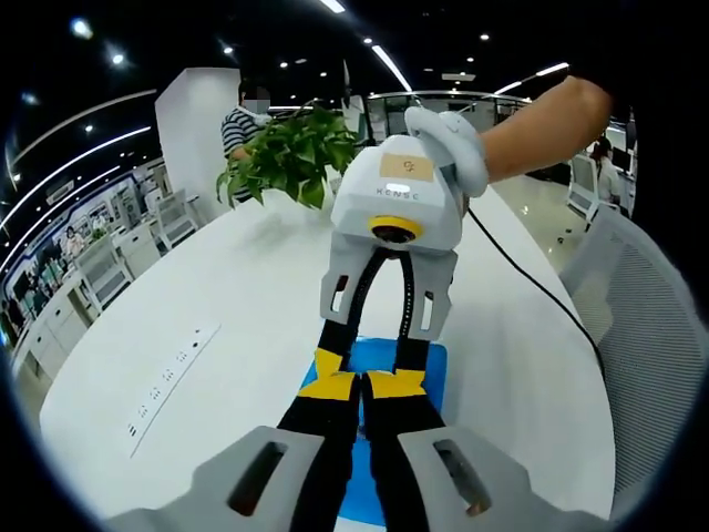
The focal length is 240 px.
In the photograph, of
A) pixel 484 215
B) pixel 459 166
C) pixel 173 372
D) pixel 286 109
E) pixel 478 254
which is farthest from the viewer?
pixel 286 109

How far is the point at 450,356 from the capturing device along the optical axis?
244mm

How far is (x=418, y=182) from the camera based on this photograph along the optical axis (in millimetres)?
97

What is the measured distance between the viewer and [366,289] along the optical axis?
0.168 metres

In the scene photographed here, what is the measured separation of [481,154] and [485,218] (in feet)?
1.701

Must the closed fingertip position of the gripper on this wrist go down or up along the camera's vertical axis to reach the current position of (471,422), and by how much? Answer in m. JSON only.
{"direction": "down", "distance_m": 0.092}

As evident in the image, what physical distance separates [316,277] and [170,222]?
2504 millimetres

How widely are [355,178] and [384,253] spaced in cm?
7.3

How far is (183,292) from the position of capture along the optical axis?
17.26 inches

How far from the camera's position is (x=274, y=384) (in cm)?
24.0

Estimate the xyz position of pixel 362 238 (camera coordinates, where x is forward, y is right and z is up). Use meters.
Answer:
(0.158, 0.002, 0.019)

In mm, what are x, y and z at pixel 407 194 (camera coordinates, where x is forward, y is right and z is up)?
(97, 21, 31)

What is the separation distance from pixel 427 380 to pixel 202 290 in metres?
0.483

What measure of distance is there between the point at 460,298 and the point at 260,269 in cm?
39.1

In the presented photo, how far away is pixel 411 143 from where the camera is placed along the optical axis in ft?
0.346

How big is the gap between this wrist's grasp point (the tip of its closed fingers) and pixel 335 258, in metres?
0.084

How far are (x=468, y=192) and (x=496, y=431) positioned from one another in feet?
0.708

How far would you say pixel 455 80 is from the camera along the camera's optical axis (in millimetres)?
3949

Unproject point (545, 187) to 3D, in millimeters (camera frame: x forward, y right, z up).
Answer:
(3301, 3626, 1540)

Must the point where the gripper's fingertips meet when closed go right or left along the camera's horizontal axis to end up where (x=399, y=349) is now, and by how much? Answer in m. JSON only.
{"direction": "right", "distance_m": 0.024}

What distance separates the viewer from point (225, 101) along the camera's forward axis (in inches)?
89.51

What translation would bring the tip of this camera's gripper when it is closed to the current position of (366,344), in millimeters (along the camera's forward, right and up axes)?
(109, 3, -19)

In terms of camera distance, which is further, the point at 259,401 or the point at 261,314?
the point at 261,314

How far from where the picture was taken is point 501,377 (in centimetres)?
20.3

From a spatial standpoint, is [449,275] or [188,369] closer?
[449,275]

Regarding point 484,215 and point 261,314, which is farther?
point 484,215

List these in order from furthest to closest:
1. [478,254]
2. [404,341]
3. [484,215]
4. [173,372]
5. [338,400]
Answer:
[484,215] > [478,254] > [173,372] > [404,341] > [338,400]
